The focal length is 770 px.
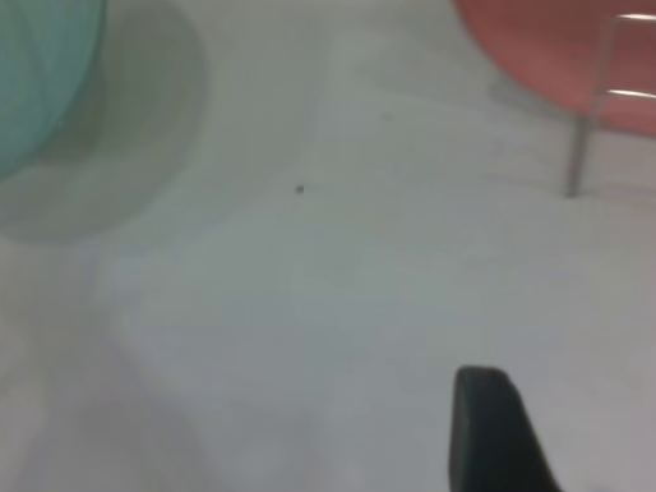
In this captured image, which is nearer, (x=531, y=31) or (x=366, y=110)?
(x=531, y=31)

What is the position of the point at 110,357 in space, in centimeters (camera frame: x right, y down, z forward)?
(-12.8, 6.5, 45.5)

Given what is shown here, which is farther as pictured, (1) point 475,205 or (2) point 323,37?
(2) point 323,37

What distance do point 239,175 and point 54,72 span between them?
122mm

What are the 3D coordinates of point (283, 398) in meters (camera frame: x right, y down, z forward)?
(-0.023, 0.081, 0.414)

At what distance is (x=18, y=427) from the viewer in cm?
45.6

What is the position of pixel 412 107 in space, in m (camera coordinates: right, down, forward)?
(0.050, -0.081, 0.457)

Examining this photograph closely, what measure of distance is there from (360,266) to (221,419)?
11.2 centimetres

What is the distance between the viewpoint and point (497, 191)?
1.386 feet

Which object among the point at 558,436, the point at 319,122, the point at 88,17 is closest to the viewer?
the point at 558,436

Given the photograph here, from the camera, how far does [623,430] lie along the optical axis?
360 millimetres

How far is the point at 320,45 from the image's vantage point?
49.4 cm

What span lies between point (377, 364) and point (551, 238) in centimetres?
11.1

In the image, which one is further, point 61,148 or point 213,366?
point 61,148

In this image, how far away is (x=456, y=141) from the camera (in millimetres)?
441

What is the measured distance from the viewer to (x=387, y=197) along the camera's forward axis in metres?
0.441

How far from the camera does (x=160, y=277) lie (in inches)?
18.33

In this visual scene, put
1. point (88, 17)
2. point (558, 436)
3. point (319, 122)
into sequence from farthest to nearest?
point (319, 122) → point (88, 17) → point (558, 436)

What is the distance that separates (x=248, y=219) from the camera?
46.3cm

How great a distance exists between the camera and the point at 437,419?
38.6cm

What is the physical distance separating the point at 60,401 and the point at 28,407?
0.072ft

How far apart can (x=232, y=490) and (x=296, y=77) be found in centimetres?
25.1

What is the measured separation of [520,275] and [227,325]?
162mm
